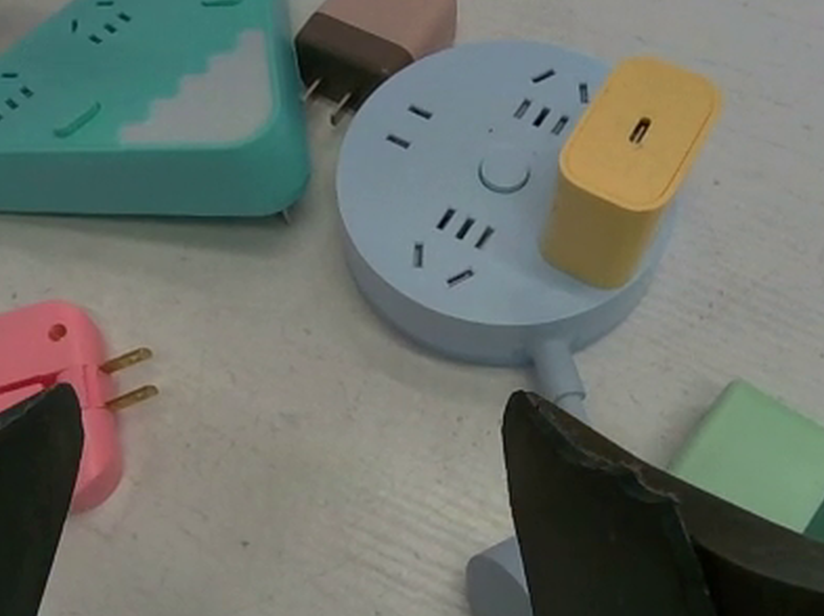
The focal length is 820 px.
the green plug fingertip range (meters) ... 0.13
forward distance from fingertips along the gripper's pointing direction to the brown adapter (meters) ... 0.17
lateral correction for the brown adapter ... right
